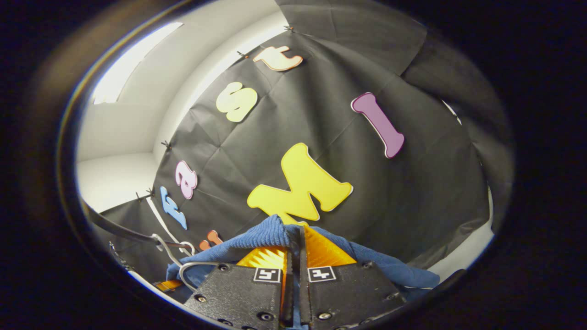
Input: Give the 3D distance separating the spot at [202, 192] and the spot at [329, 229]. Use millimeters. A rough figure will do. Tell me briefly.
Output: 649 millimeters
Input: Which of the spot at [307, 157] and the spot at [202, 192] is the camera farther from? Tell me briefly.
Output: The spot at [202, 192] is further.
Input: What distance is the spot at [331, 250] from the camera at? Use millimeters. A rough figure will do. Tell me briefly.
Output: I'd say 92 millimeters.
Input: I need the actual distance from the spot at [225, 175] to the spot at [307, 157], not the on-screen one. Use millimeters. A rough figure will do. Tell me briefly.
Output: roughly 383 millimeters
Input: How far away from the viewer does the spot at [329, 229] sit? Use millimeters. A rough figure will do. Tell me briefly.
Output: Depth: 538 millimeters.
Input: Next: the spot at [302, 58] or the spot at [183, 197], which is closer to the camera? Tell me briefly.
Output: Going with the spot at [302, 58].
